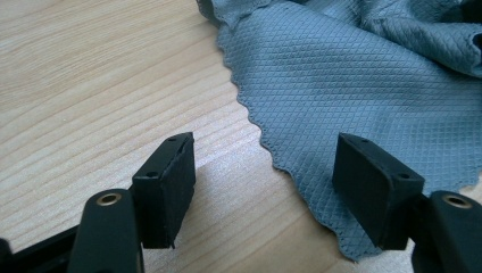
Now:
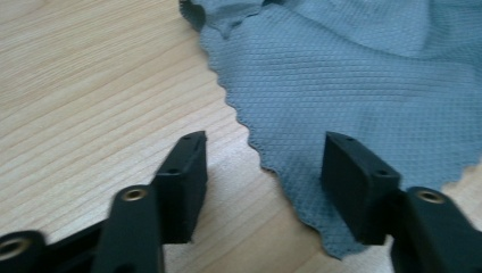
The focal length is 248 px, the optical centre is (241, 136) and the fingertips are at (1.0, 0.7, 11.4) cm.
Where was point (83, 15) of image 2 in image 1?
[105, 8]
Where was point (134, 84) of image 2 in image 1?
[156, 80]
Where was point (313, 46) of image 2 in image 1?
[331, 37]
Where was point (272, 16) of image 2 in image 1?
[288, 7]
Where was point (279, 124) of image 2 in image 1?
[291, 124]
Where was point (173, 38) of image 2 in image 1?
[195, 33]
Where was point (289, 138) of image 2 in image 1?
[301, 138]
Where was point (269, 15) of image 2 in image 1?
[286, 6]
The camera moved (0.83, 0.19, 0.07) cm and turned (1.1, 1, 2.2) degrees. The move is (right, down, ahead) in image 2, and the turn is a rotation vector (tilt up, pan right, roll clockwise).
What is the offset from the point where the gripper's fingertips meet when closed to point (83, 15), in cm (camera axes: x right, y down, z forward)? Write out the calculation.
Same point in image 1: (105, 8)
Lens distortion: small
Corrected for the turn = (105, 8) rotated by (-1.1, -1, -2.2) degrees = (96, 18)
Parallax in x = 96 - 83 = 13 px
Pixels from centre = 96 - 241 = -145 px
Depth = (focal length * move right - pixels from centre * move ahead) / parallax = (248 * 0.83 - (-145) * 0.07) / 13 = (205.84 - (-10.15)) / 13 = 215.99 / 13 = 16.6 cm
Right of the camera ~ -10.7 cm
Down from the camera ~ -8.2 cm
Offset = (right, down, depth) - fingertips = (-10.7, -8.2, 16.6) - (1.0, 0.7, 11.4) = (-11.7, -8.9, 5.2) cm
Between the fingers? no
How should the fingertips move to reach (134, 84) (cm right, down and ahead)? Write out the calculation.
Same point in image 1: (156, 80)
Lens distortion: small
Corrected for the turn = (156, 80) rotated by (-1.1, -1, -2.2) degrees = (149, 88)
Parallax in x = 149 - 134 = 15 px
Pixels from centre = 149 - 241 = -92 px
Depth = (focal length * move right - pixels from centre * move ahead) / parallax = (248 * 0.83 - (-92) * 0.07) / 15 = (205.84 - (-6.44)) / 15 = 212.28 / 15 = 14.2 cm
Right of the camera = (x - centre x) * depth / focal length = (134 - 241) * 14.2 / 248 = -6.1 cm
Down from the camera = (y - centre y) * depth / focal length = (84 - 136) * 14.2 / 248 = -3.0 cm
Offset = (right, down, depth) - fingertips = (-6.1, -3.0, 14.2) - (1.0, 0.7, 11.4) = (-7.1, -3.7, 2.8) cm
Between the fingers? no
